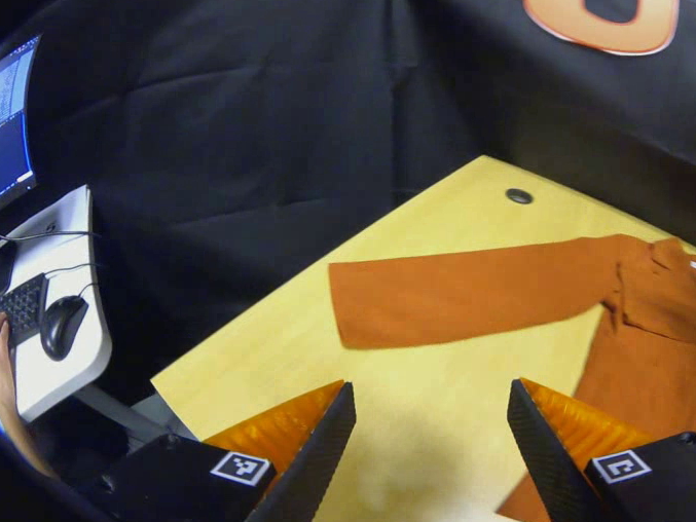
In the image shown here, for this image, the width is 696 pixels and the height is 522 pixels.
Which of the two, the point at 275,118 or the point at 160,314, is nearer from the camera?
the point at 275,118

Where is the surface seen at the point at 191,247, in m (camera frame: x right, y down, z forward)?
(-0.396, -0.035, 0.759)

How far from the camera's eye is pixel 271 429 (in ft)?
0.338

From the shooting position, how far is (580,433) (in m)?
0.076

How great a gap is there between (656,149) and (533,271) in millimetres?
353

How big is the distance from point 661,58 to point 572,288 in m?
0.466

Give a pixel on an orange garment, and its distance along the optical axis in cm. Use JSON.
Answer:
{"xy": [685, 340], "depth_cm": 23.2}

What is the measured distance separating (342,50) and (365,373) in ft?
2.078

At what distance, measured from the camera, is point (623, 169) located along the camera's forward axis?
1.354 feet

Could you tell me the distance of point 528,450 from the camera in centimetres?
9.3

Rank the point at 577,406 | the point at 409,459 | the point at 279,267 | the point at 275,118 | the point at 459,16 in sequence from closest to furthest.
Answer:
the point at 577,406, the point at 409,459, the point at 459,16, the point at 275,118, the point at 279,267

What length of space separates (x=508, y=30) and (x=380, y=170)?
44.8 cm

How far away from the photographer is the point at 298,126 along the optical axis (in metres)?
0.628

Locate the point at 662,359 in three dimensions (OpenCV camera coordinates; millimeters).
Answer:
(338, 135, 225)

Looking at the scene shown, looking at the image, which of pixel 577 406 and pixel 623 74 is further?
pixel 623 74

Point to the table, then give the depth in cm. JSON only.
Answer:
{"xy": [419, 371], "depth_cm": 27.4}

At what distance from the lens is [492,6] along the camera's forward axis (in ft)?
1.231

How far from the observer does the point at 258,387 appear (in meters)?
0.266

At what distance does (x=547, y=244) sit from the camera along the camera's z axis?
406mm
